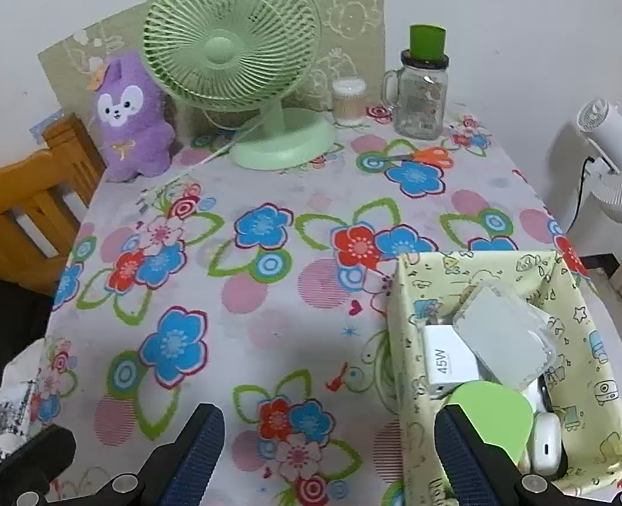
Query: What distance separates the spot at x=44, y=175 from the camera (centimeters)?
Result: 57.8 cm
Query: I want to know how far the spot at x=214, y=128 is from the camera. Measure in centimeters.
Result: 65.1 cm
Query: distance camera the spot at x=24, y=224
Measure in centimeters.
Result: 68.2 cm
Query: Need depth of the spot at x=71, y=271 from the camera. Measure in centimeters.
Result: 46.0 cm
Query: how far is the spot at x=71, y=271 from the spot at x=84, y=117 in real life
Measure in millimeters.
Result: 317 mm
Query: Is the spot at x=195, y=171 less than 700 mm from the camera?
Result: Yes
